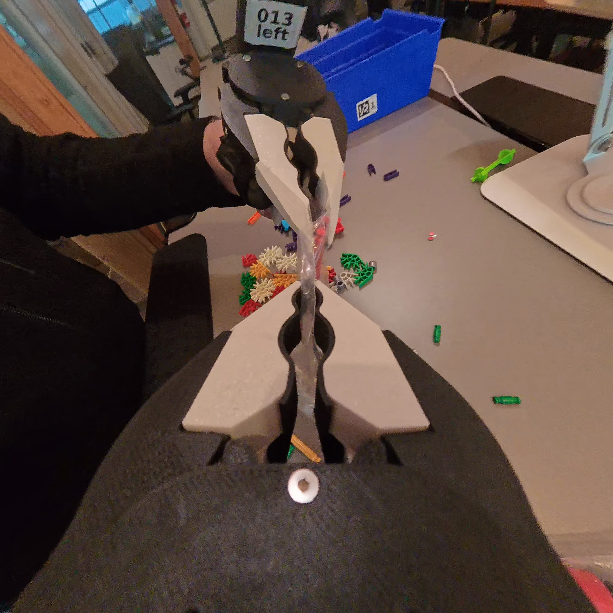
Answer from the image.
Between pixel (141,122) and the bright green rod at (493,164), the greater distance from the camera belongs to pixel (141,122).
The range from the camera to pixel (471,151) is 40 cm.
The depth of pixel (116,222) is 33 cm.
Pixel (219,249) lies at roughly 45 cm from the camera.
